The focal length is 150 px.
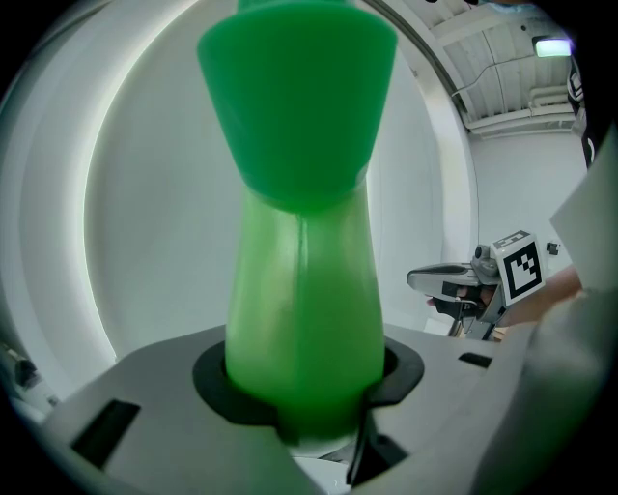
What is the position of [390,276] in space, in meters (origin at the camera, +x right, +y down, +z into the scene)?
(0.243, 0.086, 0.399)

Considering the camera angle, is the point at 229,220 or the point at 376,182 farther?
the point at 376,182

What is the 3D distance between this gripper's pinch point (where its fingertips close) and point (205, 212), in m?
0.309

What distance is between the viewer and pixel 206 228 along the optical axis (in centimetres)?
27.5

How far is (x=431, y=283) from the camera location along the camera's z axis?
0.164 metres

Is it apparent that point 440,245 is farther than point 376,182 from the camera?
No

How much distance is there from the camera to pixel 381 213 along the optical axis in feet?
1.323

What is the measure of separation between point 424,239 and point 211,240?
1.657ft

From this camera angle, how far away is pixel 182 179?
23.7cm

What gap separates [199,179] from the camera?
0.832 feet

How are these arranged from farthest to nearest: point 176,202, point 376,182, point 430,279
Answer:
point 376,182 → point 176,202 → point 430,279

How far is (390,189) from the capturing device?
1.219 feet

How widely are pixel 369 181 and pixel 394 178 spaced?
8.5 centimetres

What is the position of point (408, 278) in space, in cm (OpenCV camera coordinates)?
(15.4, 4.9, 19.8)

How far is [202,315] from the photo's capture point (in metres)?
0.287

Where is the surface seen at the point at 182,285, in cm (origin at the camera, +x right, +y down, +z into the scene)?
(-28.7, 8.7, 26.2)

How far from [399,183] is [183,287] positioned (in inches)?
23.72

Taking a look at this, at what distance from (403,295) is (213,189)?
1.848 feet

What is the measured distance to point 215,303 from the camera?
300 millimetres

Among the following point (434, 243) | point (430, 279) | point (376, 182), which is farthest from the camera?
point (376, 182)

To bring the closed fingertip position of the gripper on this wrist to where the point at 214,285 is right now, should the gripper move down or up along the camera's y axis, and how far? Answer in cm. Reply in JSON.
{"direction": "down", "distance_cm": 3.5}

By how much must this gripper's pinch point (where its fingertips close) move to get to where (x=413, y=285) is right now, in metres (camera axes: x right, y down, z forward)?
(0.151, 0.005, 0.081)

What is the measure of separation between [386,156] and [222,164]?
441 millimetres

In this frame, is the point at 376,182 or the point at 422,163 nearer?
the point at 422,163

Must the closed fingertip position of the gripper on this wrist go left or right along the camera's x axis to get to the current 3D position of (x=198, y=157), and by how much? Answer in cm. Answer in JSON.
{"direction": "left", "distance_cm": 25.0}

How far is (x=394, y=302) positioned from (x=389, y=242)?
0.617ft

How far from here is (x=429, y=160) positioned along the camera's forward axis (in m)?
0.276
